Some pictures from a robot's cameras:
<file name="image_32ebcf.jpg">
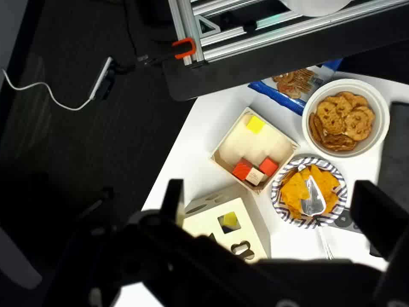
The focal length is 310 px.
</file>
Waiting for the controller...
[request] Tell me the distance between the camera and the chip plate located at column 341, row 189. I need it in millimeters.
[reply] 635
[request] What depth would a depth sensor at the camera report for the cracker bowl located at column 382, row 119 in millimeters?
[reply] 587
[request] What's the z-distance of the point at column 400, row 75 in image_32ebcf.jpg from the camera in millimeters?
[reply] 1269
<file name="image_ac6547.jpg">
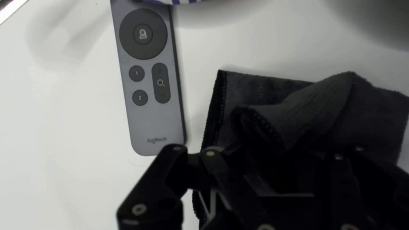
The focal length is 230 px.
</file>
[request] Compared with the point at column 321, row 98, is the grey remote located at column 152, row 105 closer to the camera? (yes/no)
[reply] no
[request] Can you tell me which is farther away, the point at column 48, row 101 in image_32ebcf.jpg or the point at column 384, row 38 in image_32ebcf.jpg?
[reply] point at column 48, row 101 in image_32ebcf.jpg
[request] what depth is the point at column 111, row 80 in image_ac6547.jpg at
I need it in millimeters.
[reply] 204
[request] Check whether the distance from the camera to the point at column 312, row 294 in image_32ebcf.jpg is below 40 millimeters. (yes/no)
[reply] no
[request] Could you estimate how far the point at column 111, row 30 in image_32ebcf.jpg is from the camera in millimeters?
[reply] 1467
